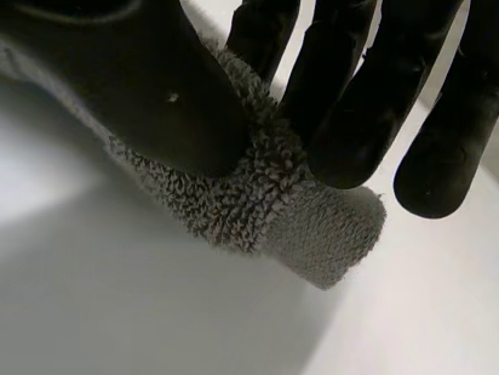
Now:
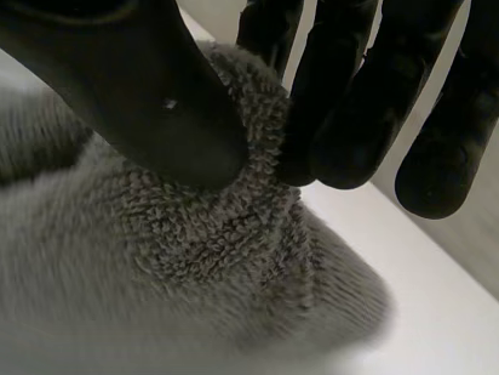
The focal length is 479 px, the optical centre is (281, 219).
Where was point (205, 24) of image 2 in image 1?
out of view
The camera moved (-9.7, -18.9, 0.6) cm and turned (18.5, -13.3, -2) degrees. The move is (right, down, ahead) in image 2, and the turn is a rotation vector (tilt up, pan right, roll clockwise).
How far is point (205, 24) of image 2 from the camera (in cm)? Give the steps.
Match in image 1: out of view, so can't triangulate
Depth by eye ~ 91.9 cm
